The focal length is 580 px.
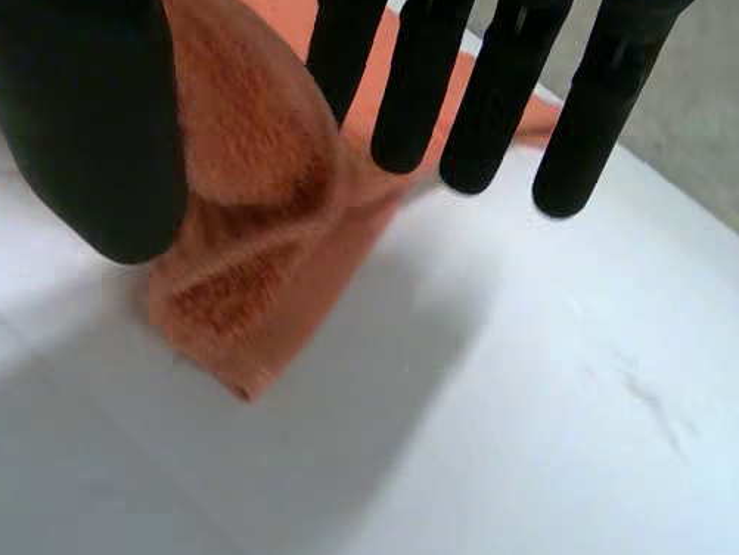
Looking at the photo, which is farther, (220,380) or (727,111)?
(727,111)

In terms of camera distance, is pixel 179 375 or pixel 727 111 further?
pixel 727 111

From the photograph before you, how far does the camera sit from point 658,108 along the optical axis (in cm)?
53.7

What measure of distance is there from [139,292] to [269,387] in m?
0.04

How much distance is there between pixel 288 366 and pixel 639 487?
0.418 ft

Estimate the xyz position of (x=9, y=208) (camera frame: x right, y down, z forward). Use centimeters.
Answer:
(-8.8, -1.7, 13.8)

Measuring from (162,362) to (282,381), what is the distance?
30 mm

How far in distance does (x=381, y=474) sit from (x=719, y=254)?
404 mm

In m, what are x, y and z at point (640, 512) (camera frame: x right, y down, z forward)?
(0.086, 0.075, 0.189)

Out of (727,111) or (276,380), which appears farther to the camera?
(727,111)

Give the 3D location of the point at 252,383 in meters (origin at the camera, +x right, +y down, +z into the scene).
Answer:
(-0.028, 0.026, 0.143)

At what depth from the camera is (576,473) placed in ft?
0.60

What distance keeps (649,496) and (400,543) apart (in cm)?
10.5

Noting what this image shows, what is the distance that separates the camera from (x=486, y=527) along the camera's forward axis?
0.504 feet

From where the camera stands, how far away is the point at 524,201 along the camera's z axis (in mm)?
308

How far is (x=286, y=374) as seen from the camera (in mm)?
150

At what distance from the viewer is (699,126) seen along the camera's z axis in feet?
1.73

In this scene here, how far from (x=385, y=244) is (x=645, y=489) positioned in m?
0.12

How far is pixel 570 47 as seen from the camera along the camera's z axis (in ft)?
1.80

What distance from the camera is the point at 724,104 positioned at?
0.51m

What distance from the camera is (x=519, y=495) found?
0.17m
